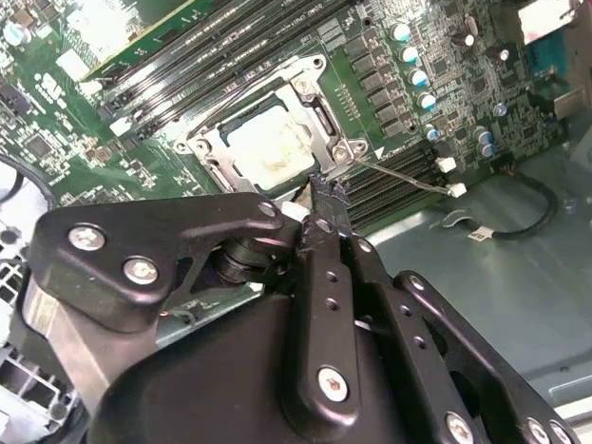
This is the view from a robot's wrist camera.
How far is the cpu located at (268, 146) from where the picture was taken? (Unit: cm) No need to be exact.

Estimated at 22 centimeters.

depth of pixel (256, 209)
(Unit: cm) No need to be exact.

It's 11 centimeters away.

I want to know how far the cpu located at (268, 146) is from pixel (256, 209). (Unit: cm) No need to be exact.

Close to 12 centimeters.

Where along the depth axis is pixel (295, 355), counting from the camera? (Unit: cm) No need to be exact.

About 7 centimeters.

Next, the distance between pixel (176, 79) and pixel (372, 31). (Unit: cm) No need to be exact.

Around 11 centimeters.

